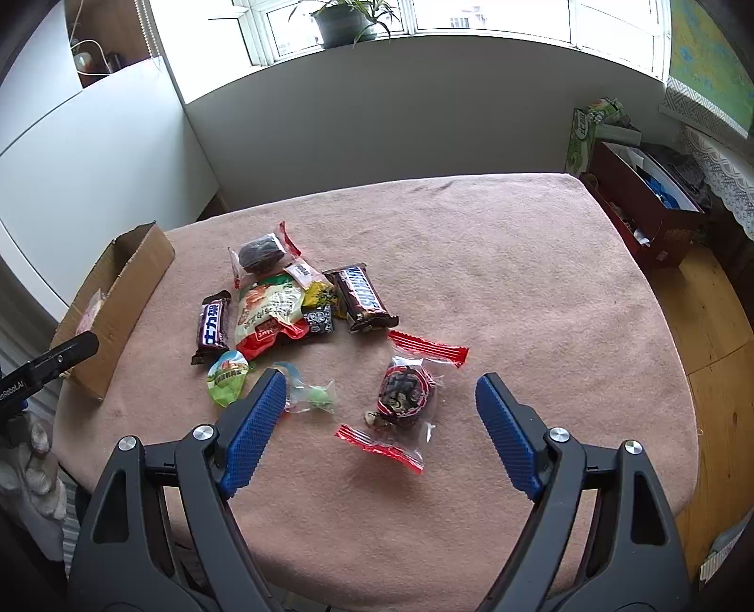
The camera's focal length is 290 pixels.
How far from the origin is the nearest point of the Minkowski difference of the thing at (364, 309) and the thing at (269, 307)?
0.030 m.
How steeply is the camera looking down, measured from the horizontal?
52°.
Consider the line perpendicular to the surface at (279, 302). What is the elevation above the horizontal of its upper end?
66°.
